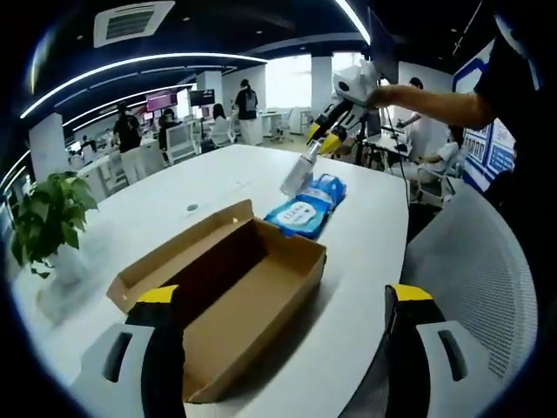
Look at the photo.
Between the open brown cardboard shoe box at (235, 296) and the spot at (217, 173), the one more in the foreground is the open brown cardboard shoe box at (235, 296).
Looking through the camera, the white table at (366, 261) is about 36 cm away.
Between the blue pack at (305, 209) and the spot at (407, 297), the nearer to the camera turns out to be the spot at (407, 297).
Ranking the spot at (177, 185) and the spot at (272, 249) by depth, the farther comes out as the spot at (177, 185).
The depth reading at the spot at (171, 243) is 35 cm.
